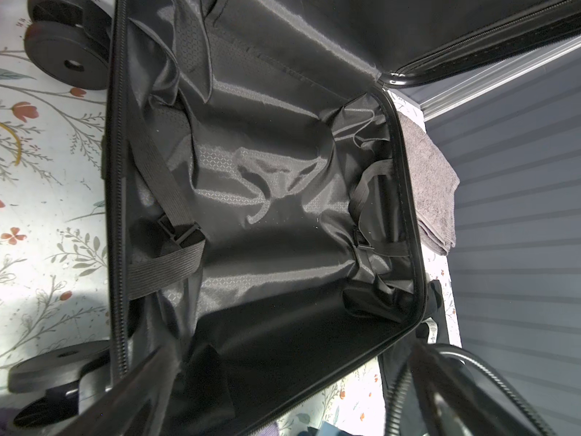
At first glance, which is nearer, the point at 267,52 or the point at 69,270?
the point at 69,270

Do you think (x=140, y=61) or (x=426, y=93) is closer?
(x=140, y=61)

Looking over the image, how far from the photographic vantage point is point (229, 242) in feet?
0.877

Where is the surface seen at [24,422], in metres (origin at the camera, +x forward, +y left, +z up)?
(0.149, 0.162, -0.116)

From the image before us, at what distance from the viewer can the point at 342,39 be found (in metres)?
0.288

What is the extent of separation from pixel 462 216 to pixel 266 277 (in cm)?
64.3

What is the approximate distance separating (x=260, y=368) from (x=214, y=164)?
190mm

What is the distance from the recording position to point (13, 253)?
0.613ft

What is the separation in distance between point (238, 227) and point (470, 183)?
677 millimetres

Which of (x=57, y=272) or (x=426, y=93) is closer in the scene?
(x=57, y=272)

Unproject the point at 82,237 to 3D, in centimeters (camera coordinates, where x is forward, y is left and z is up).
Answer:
(21.2, 18.0, -1.6)

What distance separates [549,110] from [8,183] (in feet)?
2.959

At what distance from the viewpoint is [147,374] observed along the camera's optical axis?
0.079 metres

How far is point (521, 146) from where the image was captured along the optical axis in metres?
0.580

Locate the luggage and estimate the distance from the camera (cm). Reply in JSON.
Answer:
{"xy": [264, 189], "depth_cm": 30.2}

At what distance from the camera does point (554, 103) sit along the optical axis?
541 mm

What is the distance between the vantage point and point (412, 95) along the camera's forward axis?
69.1 cm
